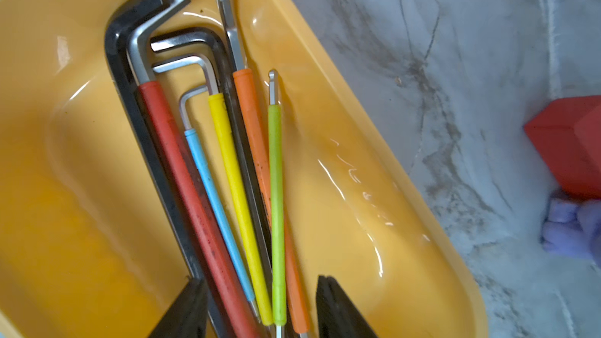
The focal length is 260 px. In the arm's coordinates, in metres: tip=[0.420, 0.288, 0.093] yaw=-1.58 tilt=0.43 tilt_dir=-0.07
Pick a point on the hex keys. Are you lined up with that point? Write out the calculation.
Hex keys: pixel (239, 194)
Spot straight below the gripper: (262, 228)
Error right in the image ≈ -0.014 m
Error up in the image ≈ 0.021 m
Image right, in the arm's axes = (cos(yaw), sin(yaw)) = (cos(-1.58), sin(-1.58)) = (-0.009, -1.000)
Image up, in the arm's axes = (-sin(yaw), cos(yaw)) = (1.000, -0.009)
Move = error right · image right + error up · image up = -0.014 · (-0.009, -1.000) + 0.021 · (1.000, -0.009) = (0.021, 0.014) m
New position = tip + move = (0.420, 0.288) + (0.021, 0.014) = (0.441, 0.302) m
Length of the move = √(0.021² + 0.014²) = 0.025 m
Lined up (within 0.02 m)? 0.025 ≥ 0.02, so no
